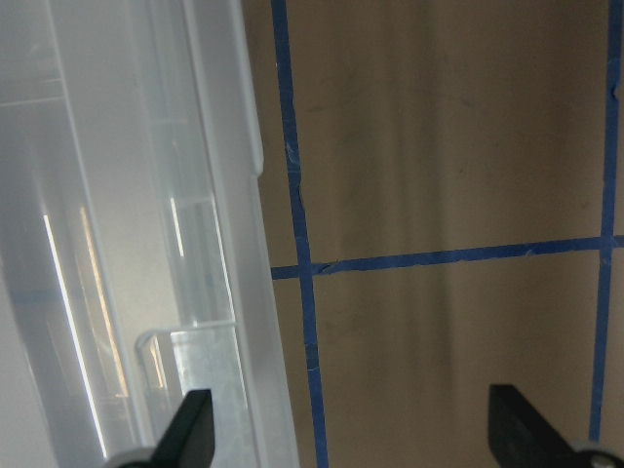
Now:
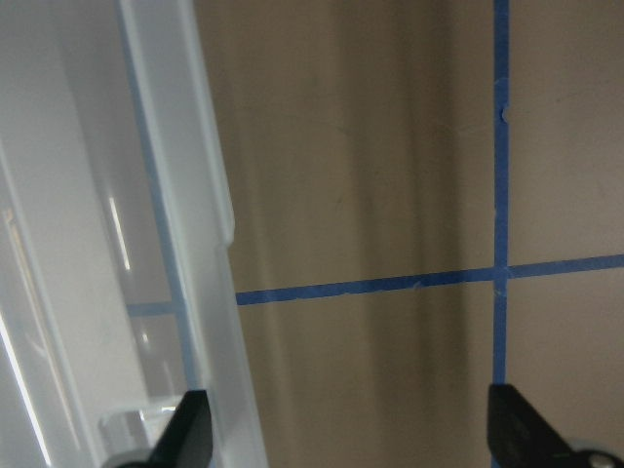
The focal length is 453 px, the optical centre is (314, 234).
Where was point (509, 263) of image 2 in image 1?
[615, 233]
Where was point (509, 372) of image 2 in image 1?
[611, 340]
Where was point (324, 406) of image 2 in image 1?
[434, 371]
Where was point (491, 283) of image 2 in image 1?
[598, 252]
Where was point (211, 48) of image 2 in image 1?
[353, 27]
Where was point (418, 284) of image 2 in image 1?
[530, 252]
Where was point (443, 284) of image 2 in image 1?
[552, 252]
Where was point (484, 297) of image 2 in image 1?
[590, 266]
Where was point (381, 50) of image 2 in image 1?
[507, 31]
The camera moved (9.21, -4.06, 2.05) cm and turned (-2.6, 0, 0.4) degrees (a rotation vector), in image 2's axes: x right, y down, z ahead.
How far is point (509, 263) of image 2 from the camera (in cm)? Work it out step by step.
Match in image 1: (615, 233)
Lens distortion: small
With the camera's turn undone = (615, 233) rotated by (2.6, 0, -0.4) degrees = (615, 210)
Shift in x = 615 - 509 = 106 px
Pixels from centre = 615 - 314 = 301 px
Depth = (focal length · move right - pixels from centre · move ahead) / shift = (453 · 9.21 - 301 · 2.05) / 106 = (4172.13 - 617.05) / 106 = 3555.08 / 106 = 33.5 cm
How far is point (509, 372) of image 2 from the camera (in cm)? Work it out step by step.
Match in image 1: (611, 340)
Lens distortion: small
With the camera's turn undone = (611, 340) rotated by (2.6, 0, -0.4) degrees = (609, 316)
Shift in x = 609 - 509 = 100 px
Pixels from centre = 609 - 314 = 295 px
Depth = (focal length · move right - pixels from centre · move ahead) / shift = (453 · 9.21 - 295 · 2.05) / 100 = (4172.13 - 604.75) / 100 = 3567.38 / 100 = 35.7 cm
